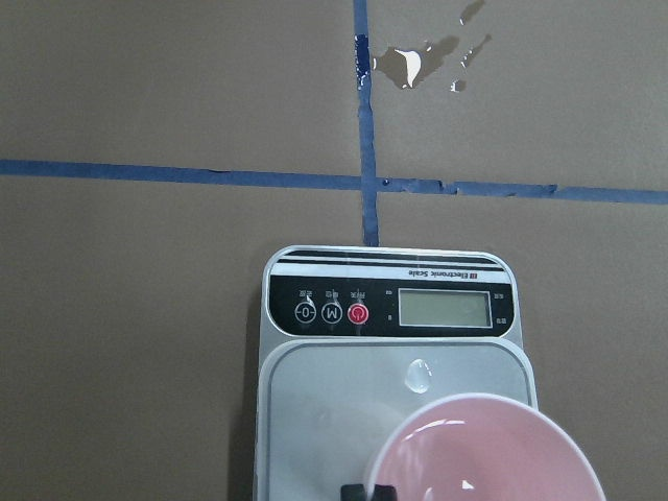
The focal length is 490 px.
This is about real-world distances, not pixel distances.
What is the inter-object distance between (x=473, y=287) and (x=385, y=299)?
5.3cm

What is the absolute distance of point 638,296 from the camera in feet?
1.049

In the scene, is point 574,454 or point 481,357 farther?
point 481,357

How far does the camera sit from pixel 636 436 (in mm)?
295

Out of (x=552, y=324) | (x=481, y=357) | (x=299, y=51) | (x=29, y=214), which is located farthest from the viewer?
(x=299, y=51)

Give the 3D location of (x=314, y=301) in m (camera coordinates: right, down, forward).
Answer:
(-0.011, 0.027, 0.270)

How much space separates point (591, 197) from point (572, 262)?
51 millimetres

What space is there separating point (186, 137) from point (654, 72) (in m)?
0.353

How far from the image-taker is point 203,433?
26.3 cm

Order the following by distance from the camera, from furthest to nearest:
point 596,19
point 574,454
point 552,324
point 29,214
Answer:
point 596,19, point 552,324, point 29,214, point 574,454

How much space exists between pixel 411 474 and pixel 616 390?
0.518ft

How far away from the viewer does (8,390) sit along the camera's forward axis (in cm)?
25.6

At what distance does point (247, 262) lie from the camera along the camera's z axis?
11.46 inches

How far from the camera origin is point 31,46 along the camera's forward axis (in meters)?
0.310

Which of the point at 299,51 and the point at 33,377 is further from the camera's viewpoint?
the point at 299,51

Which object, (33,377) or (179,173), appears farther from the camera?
(179,173)

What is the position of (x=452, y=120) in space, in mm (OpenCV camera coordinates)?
(82, -92, 336)

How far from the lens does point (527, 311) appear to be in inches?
12.06

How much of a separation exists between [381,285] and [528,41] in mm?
230

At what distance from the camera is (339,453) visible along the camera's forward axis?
0.237 m

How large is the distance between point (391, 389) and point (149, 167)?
0.195 m

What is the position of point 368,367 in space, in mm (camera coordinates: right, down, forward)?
(18, 59, 249)

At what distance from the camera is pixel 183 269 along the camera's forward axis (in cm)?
28.5
